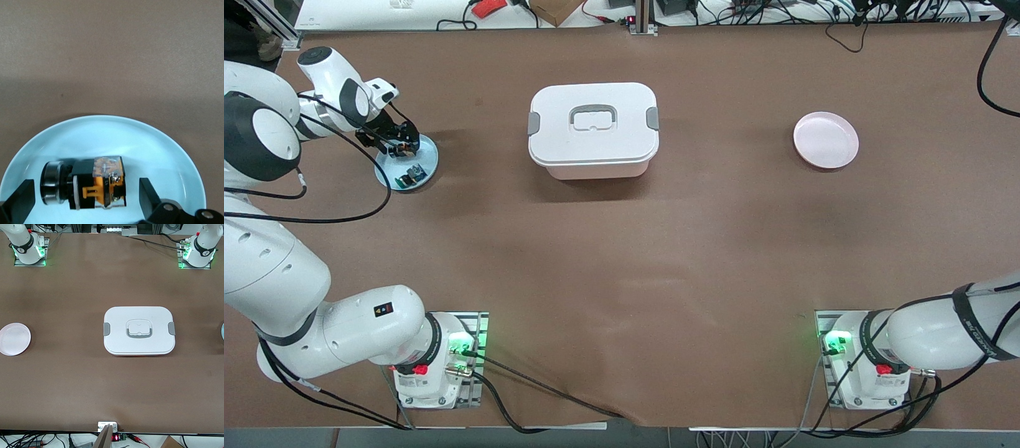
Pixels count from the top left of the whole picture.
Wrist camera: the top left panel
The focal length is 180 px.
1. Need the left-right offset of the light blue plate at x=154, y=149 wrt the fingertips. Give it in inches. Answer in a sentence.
Measured left/right from the fingertips, the light blue plate at x=154, y=149 sits 2.4 in to the right.
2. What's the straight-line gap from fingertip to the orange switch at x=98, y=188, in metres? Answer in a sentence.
The straight-line distance between the gripper tips and the orange switch at x=98, y=188 is 0.030 m.
